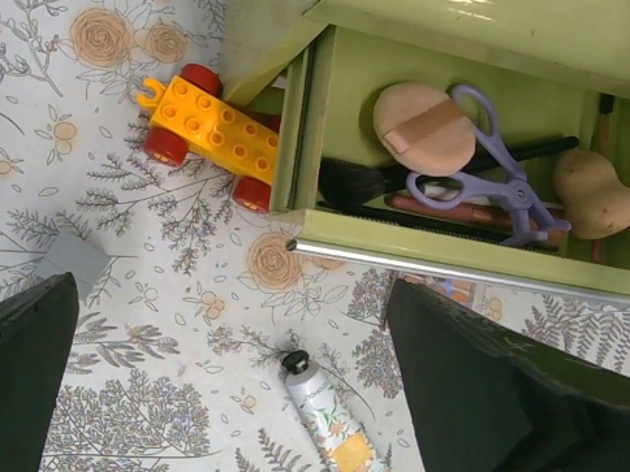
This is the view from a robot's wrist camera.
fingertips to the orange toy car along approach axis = 18.1 cm
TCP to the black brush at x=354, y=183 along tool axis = 12.5 cm
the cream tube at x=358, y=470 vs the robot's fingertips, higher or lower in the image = lower
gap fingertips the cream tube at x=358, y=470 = 27.4 cm
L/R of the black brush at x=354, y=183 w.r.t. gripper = right
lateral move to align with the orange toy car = 2.3 cm left
